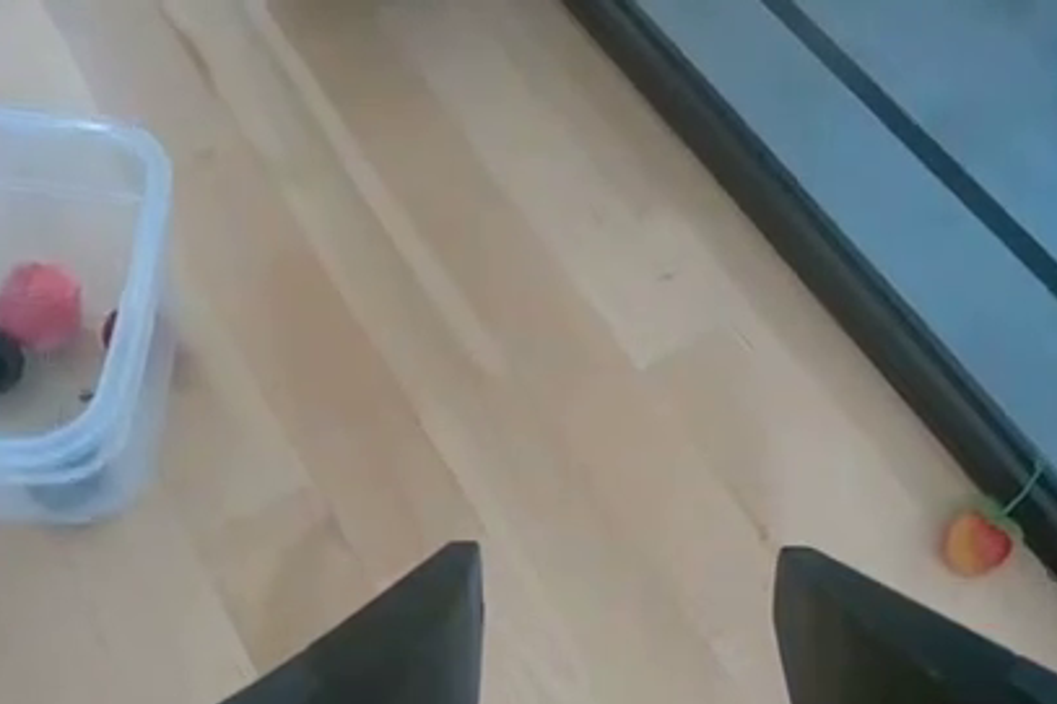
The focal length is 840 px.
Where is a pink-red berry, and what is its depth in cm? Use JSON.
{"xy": [37, 302], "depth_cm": 30.3}
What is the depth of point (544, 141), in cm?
40.4
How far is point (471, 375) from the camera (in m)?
0.342
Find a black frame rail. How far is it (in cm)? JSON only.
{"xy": [938, 367], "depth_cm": 36.0}
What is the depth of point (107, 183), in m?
0.276
